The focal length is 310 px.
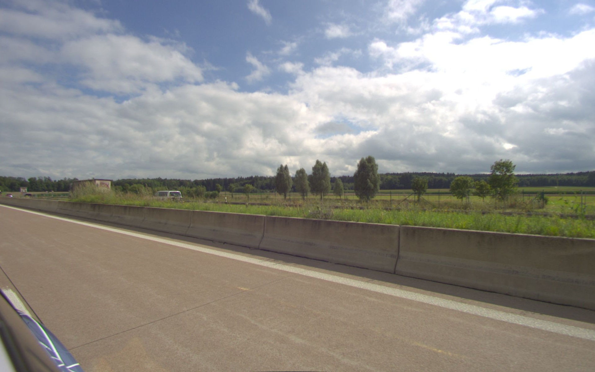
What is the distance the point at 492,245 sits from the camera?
4.53m

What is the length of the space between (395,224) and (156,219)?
9.15 metres

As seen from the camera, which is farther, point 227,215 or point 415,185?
point 415,185

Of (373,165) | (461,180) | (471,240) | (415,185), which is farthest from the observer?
(373,165)

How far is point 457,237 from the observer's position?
487cm

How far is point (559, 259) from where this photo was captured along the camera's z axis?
13.4 ft

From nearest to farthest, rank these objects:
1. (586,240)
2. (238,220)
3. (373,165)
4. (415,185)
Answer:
(586,240) < (238,220) < (415,185) < (373,165)

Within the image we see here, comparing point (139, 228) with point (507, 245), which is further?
point (139, 228)

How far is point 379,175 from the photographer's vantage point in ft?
256

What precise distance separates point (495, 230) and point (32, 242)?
466 inches

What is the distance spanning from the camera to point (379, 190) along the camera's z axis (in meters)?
78.3

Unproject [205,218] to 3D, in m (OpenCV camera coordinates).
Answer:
(-2.65, 0.99, 9.45)

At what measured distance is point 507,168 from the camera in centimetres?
4431

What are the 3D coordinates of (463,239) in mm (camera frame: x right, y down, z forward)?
(2645, 820, 4797)

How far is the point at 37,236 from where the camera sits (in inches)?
411

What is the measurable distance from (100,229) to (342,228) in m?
10.5

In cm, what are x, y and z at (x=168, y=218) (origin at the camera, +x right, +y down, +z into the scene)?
(-442, 115, 1099)

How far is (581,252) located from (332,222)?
3.76m

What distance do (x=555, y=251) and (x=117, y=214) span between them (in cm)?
1538

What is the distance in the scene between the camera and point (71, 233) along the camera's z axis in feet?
36.3

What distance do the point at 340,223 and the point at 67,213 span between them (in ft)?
66.4

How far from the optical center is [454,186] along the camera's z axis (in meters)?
57.9
